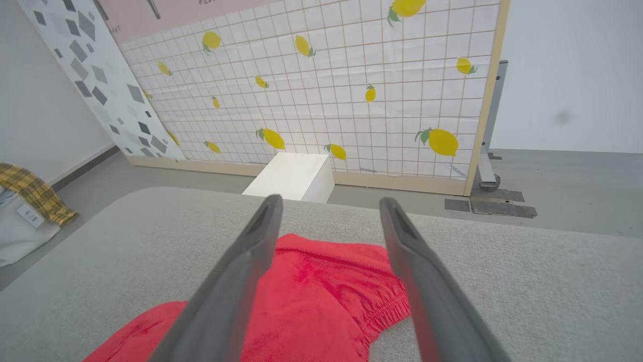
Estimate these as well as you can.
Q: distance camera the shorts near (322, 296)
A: 220 millimetres.
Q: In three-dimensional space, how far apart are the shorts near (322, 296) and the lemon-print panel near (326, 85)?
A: 645 millimetres.
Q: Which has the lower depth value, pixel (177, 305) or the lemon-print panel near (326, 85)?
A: Pixel (177, 305).
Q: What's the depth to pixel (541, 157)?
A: 810 millimetres.
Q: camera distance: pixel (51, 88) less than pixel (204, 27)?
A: No.
